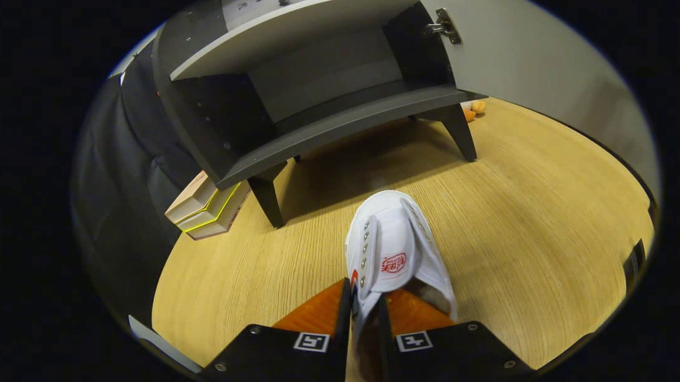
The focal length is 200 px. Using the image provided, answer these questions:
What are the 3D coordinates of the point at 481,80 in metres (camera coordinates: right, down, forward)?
(0.129, -0.126, 0.131)

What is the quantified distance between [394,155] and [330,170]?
0.377 feet

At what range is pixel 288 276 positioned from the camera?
20.9 cm

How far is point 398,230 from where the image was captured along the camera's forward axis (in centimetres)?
12.7

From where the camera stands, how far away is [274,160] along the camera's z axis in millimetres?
202

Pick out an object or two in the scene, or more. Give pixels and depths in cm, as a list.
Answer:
- cabinet [309, 92]: 39.0 cm
- floor [520, 228]: 13.8 cm

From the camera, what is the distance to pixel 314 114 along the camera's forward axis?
0.982 feet

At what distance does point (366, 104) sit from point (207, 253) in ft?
1.310

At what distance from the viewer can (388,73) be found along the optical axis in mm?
368

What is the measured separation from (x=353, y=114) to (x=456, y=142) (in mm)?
148

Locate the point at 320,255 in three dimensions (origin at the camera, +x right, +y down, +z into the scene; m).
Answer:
(-0.023, 0.082, 0.218)

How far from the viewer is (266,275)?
0.222 m

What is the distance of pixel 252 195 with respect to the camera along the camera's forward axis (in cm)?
41.7

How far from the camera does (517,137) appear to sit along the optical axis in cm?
23.7

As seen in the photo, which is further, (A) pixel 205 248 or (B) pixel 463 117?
(A) pixel 205 248

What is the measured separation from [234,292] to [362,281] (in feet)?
0.678

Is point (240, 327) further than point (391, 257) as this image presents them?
Yes

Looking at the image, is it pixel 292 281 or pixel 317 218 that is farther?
pixel 317 218
